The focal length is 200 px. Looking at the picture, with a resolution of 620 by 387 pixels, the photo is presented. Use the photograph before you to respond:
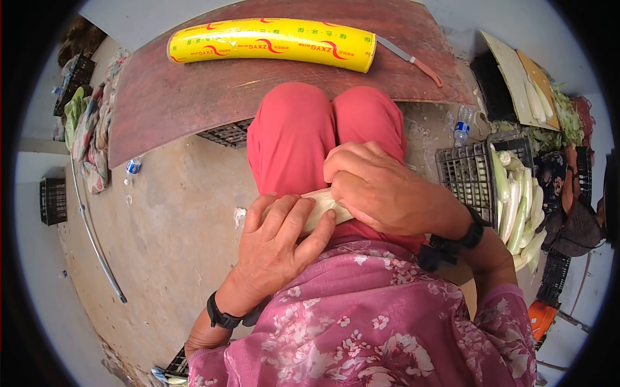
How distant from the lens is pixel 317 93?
0.740 ft

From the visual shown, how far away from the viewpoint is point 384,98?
0.823 ft

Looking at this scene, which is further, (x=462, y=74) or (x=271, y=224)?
(x=462, y=74)

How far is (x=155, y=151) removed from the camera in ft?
1.94

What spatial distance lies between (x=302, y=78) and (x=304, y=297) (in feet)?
1.21

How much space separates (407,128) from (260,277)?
67.2 cm

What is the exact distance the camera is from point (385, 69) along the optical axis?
1.093 feet

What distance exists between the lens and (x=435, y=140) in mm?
643

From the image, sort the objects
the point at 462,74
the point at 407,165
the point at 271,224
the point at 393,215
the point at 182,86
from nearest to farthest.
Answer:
the point at 393,215 < the point at 271,224 < the point at 182,86 < the point at 462,74 < the point at 407,165

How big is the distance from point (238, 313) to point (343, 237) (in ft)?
0.63

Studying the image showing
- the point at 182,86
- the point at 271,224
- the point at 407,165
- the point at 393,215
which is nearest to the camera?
the point at 393,215

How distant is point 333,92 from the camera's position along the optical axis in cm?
33.2

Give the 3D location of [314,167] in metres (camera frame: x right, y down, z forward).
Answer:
(-0.004, -0.042, 0.256)

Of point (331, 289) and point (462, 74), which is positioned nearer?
point (331, 289)

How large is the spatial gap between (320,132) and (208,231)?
58.5 cm

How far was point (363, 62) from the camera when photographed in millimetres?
272

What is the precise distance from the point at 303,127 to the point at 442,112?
2.398 feet

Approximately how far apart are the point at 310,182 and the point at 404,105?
58.1cm

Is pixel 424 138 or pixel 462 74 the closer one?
pixel 462 74

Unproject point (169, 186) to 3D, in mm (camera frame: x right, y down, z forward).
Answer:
(-577, -50, 614)

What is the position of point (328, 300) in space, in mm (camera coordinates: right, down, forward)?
(12, 106, 190)

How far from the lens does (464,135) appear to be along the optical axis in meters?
0.61

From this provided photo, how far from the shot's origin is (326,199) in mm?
234
